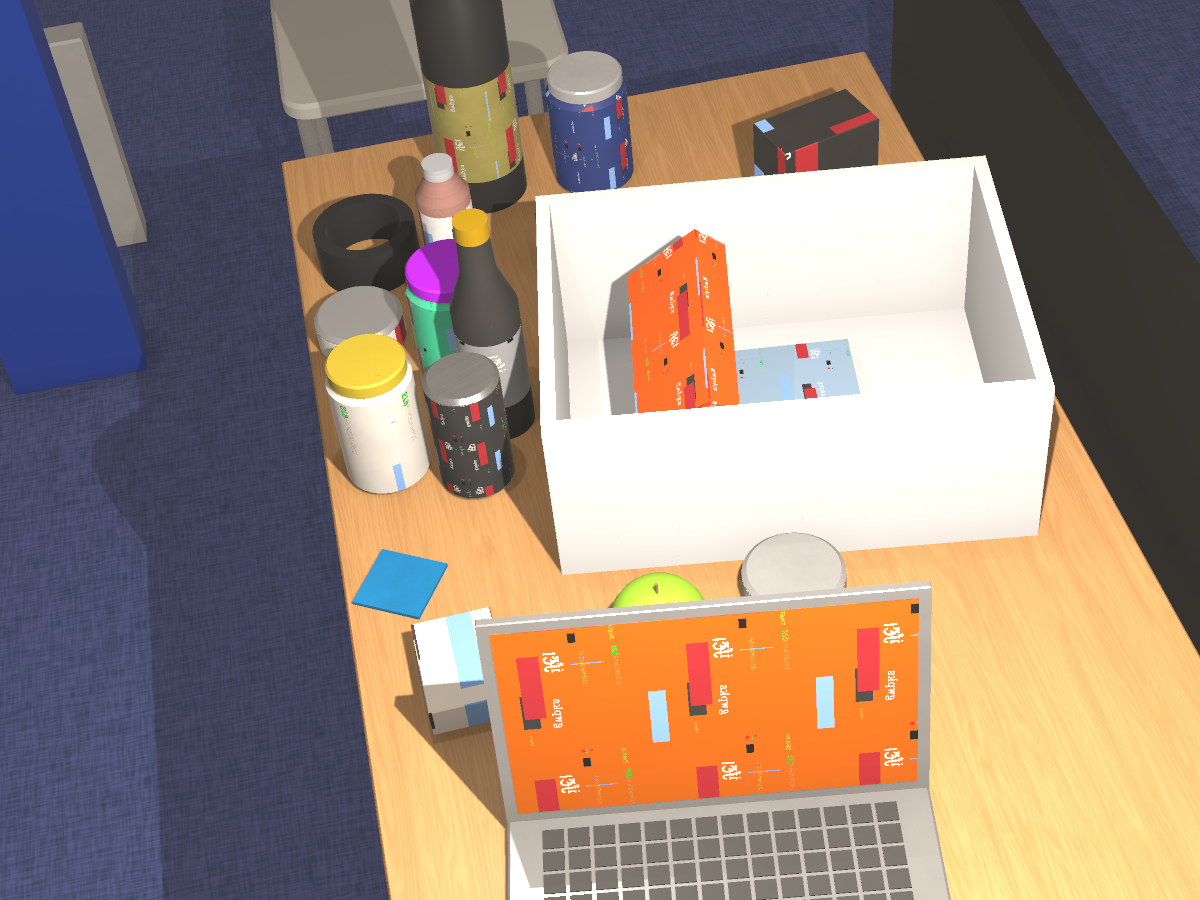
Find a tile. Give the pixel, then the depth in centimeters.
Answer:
(400, 584), 161.2 centimeters

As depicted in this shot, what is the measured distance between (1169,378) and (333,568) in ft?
5.08

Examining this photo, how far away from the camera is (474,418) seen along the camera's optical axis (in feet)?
5.27

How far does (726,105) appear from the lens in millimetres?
2061

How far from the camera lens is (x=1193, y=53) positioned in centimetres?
352.8

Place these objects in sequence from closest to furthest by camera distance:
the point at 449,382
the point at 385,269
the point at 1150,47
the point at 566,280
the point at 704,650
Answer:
the point at 704,650 → the point at 449,382 → the point at 566,280 → the point at 385,269 → the point at 1150,47

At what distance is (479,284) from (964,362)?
1.505ft

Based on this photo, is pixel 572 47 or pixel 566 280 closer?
pixel 566 280

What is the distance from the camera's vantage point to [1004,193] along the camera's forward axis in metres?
1.85

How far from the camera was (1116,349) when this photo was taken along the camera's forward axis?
64.43 inches

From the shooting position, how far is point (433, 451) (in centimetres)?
172.6

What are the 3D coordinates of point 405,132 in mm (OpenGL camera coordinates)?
(-363, 593, -3561)

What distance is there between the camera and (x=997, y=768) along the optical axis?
1.44 meters

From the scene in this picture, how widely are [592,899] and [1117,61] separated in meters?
2.58

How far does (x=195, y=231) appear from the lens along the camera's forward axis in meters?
3.40

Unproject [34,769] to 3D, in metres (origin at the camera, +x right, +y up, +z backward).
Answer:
(-0.769, -0.435, -2.594)

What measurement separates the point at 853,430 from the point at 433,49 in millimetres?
611

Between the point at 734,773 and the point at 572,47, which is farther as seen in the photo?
the point at 572,47

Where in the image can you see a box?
[452,670]
